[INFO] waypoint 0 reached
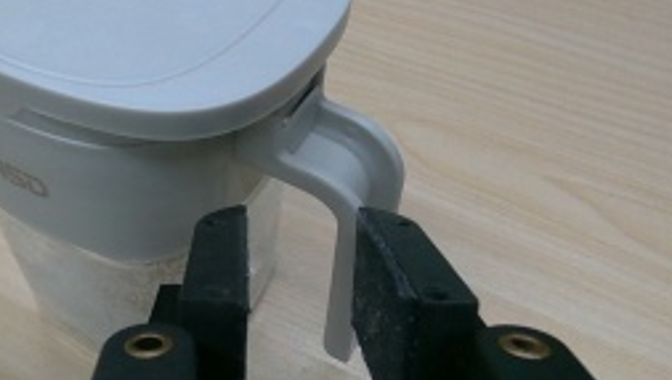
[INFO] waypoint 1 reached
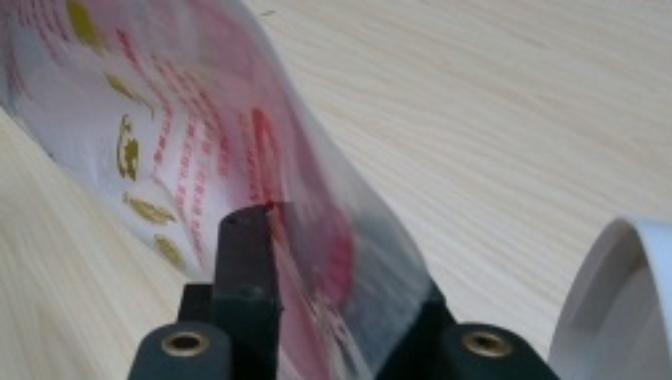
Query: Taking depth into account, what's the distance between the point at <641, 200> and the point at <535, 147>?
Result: ~70 millimeters
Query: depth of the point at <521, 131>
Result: ~412 millimeters
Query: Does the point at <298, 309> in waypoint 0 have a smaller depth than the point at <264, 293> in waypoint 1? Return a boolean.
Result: False
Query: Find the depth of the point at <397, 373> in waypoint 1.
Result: ~78 millimeters
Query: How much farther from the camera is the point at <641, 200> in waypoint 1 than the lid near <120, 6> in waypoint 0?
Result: 246 millimeters
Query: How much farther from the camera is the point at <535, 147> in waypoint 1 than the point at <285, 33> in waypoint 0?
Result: 283 millimeters
